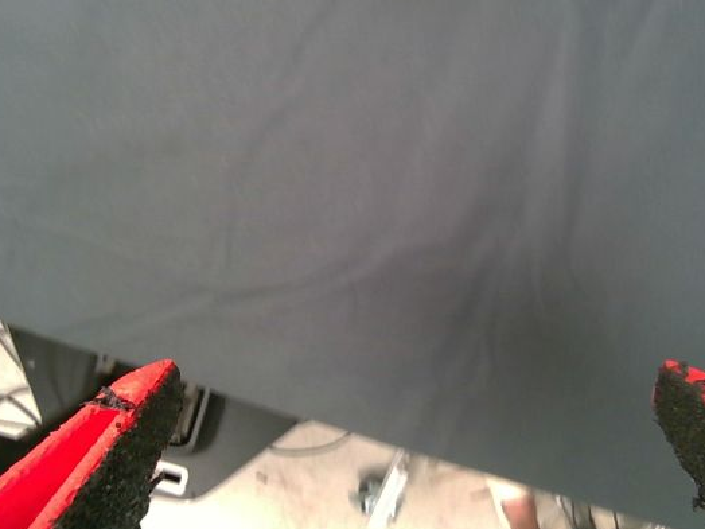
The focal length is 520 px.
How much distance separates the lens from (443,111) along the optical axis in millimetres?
275

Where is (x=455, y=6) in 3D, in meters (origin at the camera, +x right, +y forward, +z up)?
(0.053, 0.257, 0.133)

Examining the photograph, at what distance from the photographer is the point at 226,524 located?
1.419 m

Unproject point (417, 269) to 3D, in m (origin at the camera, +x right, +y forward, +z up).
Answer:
(0.039, 0.306, -0.003)

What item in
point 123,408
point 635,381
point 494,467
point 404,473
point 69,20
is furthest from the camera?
point 404,473

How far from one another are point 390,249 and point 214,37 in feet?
0.490

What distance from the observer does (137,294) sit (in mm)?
316

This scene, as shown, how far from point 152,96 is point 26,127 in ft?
0.241

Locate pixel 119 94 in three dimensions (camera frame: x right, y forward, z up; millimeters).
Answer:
(-126, 279, 92)

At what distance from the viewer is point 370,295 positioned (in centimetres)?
31.3

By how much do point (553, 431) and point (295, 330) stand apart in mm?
183

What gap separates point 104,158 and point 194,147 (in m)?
0.051

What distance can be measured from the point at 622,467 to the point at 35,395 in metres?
0.992

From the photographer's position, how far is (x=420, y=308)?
31.5 cm

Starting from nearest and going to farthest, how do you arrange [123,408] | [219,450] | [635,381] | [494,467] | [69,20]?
[123,408] < [69,20] < [635,381] < [494,467] < [219,450]

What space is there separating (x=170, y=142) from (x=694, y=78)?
0.287 metres

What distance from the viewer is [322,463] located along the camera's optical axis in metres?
1.356

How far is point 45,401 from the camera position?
979 millimetres

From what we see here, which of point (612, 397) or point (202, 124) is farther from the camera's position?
point (612, 397)

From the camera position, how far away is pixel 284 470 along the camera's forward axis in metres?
1.369

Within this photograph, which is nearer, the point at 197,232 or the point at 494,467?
the point at 197,232

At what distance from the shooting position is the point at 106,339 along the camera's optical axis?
1.074 feet

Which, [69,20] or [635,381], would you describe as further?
[635,381]
